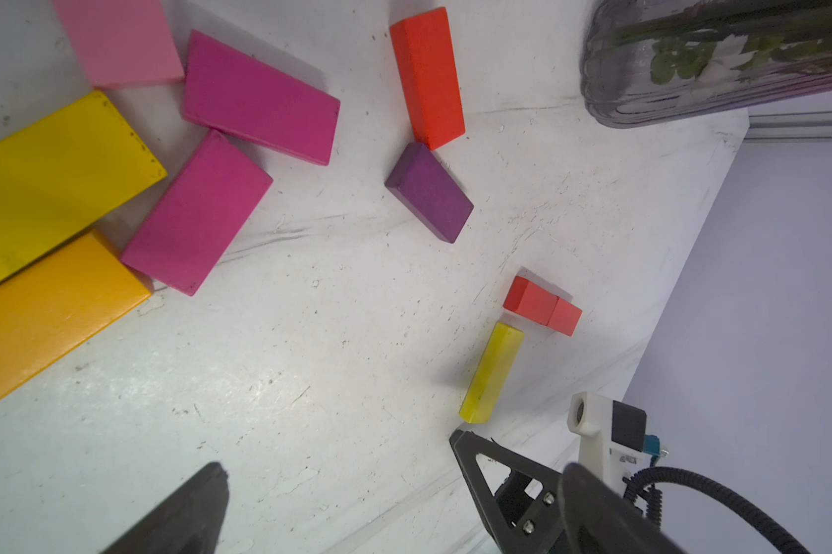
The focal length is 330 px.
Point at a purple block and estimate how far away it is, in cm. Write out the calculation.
Position in the image: (428, 189)
Edges: (398, 159), (465, 223)
Apparent size = √((465 - 398)² + (223 - 159)²) = 93 px
Physical size ≈ 5.9 cm
Distance = focal length × physical size / apparent size = 330 × 5.9 / 93 = 20.9 cm
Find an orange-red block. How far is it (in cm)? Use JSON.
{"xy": [426, 77], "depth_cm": 17.5}
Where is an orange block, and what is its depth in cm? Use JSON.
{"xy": [37, 313], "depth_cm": 11.6}
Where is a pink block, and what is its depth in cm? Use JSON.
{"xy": [119, 41], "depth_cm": 10.8}
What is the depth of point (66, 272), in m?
0.118
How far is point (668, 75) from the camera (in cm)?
23.0
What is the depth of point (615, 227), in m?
0.378
